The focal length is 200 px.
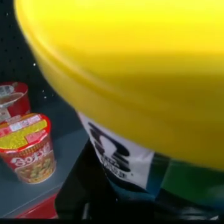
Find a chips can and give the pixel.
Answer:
[182,74]

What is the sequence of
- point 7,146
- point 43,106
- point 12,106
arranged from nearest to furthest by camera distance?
point 7,146
point 12,106
point 43,106

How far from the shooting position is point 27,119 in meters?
0.424

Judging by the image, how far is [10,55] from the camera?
1.804 feet

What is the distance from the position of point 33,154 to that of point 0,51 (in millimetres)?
296

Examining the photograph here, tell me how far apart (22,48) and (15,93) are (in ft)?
0.396

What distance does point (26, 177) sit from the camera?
41.2cm

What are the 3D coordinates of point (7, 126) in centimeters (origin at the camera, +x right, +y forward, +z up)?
(-19.4, 41.6, -2.8)

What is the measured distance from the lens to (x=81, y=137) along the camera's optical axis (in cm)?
50.2

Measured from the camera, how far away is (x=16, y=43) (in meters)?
0.541

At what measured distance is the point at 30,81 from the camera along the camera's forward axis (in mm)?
596

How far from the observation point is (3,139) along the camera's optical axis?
0.396 m

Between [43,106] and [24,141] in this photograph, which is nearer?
[24,141]

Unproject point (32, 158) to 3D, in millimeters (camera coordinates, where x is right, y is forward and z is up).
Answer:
(-141, 392, -85)

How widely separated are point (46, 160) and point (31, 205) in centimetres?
8.2

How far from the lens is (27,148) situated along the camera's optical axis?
378mm

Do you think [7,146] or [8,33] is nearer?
[7,146]

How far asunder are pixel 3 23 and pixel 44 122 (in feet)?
0.895
